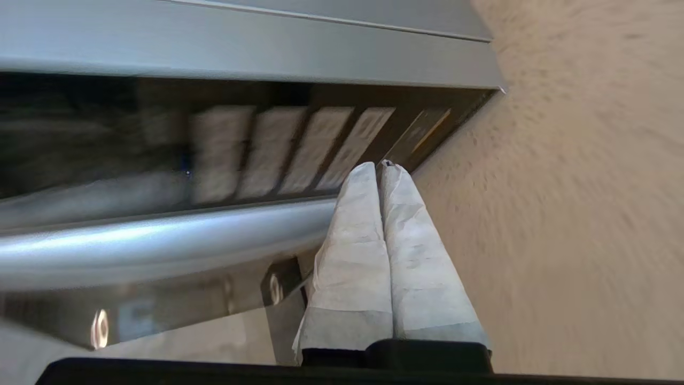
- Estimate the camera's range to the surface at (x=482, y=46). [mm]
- 165 millimeters, roughly.
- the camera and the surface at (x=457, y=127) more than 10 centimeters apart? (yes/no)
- Yes.
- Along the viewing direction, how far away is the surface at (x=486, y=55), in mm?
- Around 163 millimeters.
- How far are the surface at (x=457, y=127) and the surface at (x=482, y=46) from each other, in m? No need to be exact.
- My estimate is 0.04 meters.
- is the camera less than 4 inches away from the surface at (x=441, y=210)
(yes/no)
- No.
